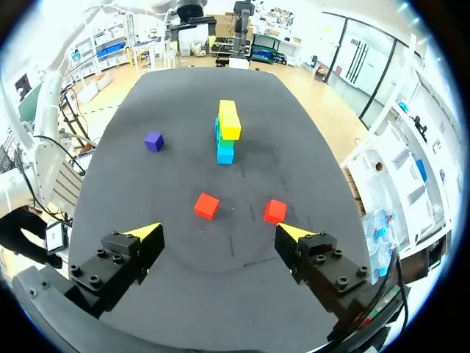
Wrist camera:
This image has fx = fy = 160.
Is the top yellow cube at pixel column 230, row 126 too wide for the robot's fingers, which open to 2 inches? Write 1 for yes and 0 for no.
0

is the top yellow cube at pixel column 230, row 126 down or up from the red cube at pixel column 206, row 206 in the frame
up

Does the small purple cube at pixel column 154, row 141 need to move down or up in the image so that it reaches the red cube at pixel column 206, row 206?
down

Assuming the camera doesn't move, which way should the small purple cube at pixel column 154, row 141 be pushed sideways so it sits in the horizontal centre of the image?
right

